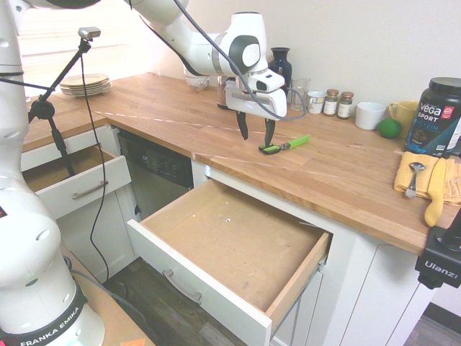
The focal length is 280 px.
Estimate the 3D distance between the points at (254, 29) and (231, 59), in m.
0.109
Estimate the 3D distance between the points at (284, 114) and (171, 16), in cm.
37.4
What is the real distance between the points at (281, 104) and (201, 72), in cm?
21.5
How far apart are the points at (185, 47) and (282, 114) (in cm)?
28.6
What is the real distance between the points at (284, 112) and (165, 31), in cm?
34.3
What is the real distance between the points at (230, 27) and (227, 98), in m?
0.228
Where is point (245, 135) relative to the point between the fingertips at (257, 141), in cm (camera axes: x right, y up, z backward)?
-3.5, 2.2, -1.4
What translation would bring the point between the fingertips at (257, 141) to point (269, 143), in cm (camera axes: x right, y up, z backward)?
3.2, -0.8, 3.6
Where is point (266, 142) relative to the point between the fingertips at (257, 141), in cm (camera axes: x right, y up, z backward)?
2.3, -0.7, 4.4
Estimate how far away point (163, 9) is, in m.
0.437
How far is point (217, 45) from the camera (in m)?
0.602
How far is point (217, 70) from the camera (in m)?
0.633
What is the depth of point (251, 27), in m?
0.630
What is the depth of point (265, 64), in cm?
70.0
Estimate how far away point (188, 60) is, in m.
0.652
